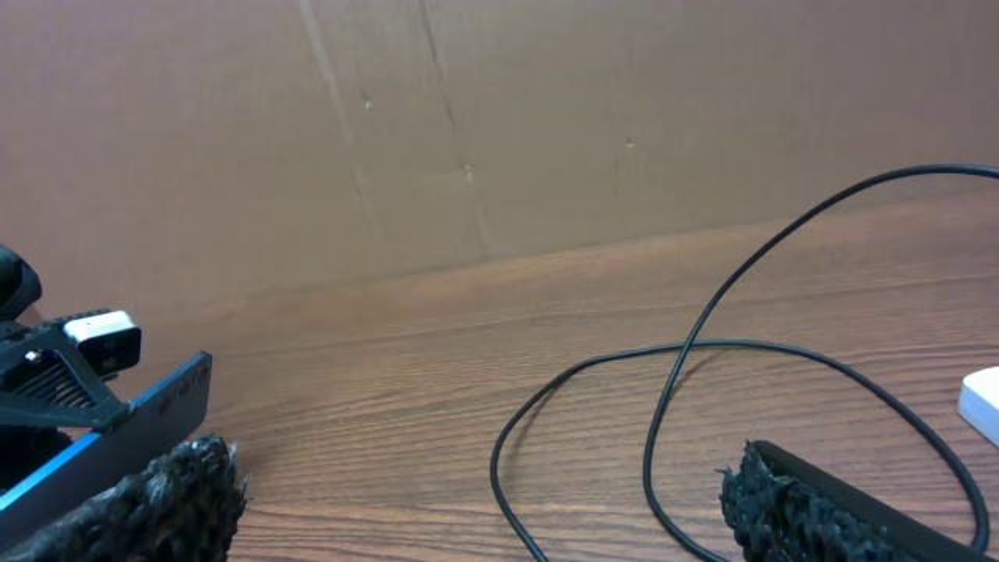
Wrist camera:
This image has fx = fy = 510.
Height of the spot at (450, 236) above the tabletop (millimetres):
40
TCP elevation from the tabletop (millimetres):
187
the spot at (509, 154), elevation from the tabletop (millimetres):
128
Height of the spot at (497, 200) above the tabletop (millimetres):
75
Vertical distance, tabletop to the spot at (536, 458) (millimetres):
0
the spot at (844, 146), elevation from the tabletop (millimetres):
69
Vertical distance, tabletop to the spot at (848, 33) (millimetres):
179
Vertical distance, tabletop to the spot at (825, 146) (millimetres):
72
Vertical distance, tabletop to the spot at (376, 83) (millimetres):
239
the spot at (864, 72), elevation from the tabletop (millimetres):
140
